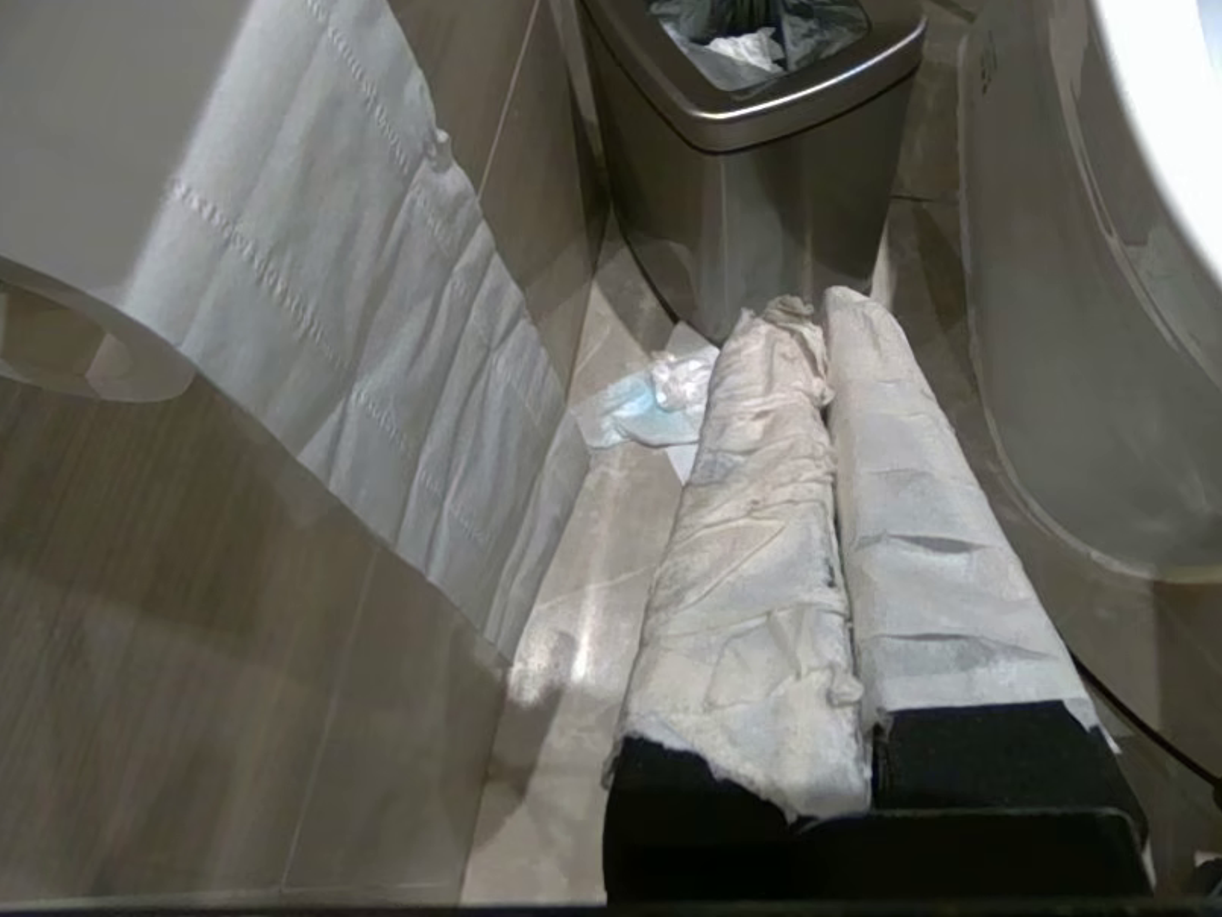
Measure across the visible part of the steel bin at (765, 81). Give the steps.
True size ≈ 23.2 cm
Endpoints: (599, 124), (923, 42)
Size in the image = √((923 - 599)² + (124 - 42)²) = 334 px
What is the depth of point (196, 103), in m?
0.183
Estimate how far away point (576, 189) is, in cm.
78.5
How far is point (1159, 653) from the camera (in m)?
0.706
